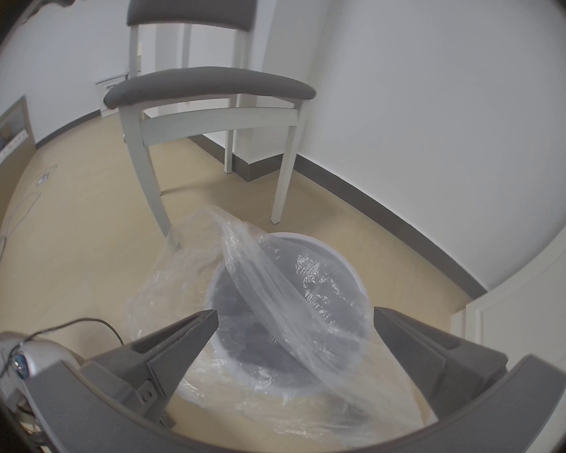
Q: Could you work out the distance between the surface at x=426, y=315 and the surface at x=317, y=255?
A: 568 mm.
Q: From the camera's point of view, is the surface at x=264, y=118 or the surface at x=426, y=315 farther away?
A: The surface at x=426, y=315.
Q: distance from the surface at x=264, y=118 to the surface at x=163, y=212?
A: 267 mm.
